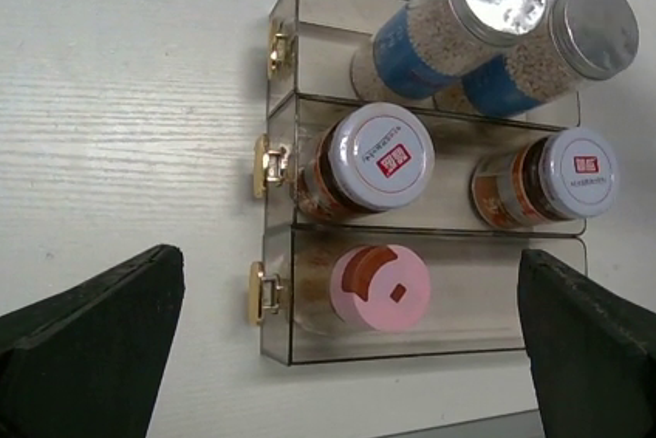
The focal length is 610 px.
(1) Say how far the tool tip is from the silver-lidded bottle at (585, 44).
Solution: 0.256 metres
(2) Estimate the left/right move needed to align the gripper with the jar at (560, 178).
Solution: right 0.129 metres
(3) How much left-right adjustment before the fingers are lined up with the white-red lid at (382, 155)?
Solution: right 0.012 metres
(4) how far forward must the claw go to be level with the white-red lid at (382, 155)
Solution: 0.153 metres
